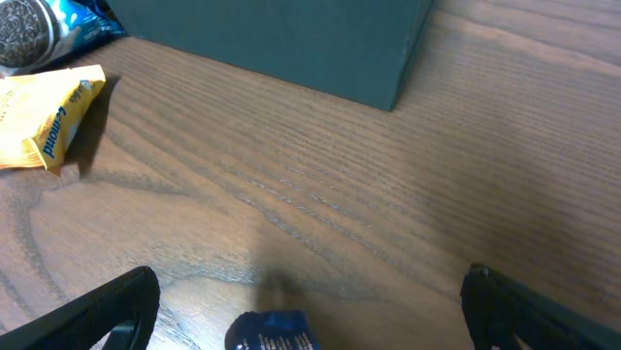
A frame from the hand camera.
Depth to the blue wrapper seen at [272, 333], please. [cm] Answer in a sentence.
The distance from the camera to the blue wrapper seen at [272, 333] is 11.7 cm.

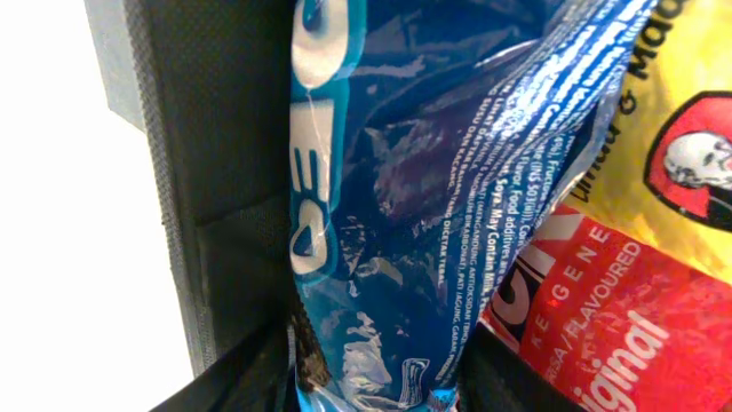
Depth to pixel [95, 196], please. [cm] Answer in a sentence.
The distance from the camera to pixel [95, 196] is 32.5 cm.

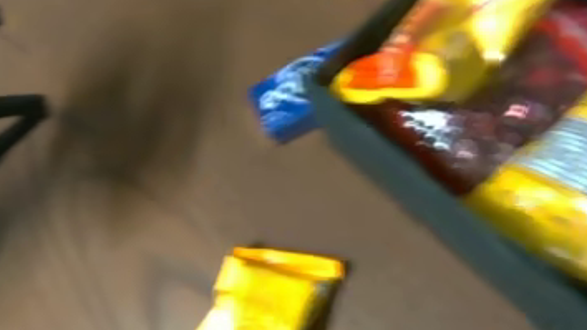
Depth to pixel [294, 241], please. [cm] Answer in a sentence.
The distance from the camera to pixel [294, 241] is 31.4 cm.

